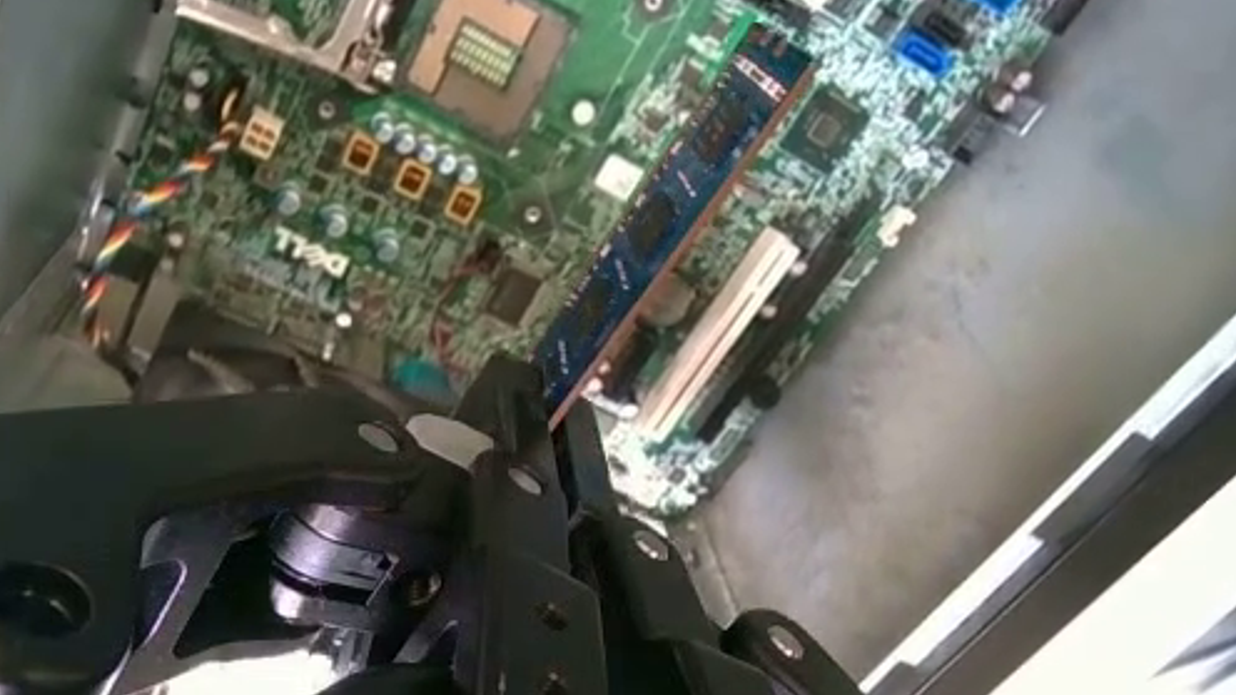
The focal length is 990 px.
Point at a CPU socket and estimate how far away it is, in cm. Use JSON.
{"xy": [489, 53], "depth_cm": 30.4}
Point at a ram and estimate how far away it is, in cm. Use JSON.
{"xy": [691, 188], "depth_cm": 14.4}
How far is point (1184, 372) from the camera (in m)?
0.21
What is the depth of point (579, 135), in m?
0.32
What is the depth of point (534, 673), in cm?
8.3
